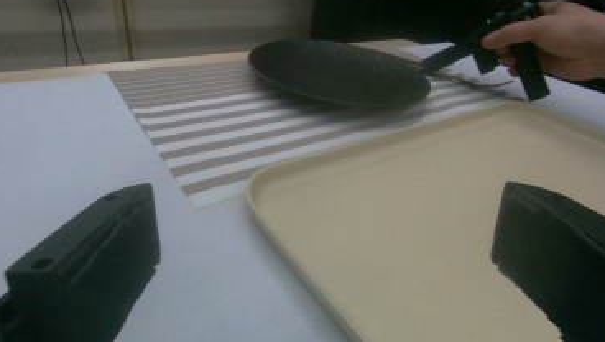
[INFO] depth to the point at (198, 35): 148 centimetres
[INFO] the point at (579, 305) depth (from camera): 7 centimetres
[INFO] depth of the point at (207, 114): 32 centimetres
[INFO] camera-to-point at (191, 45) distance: 148 centimetres
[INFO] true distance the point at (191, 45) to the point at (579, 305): 160 centimetres
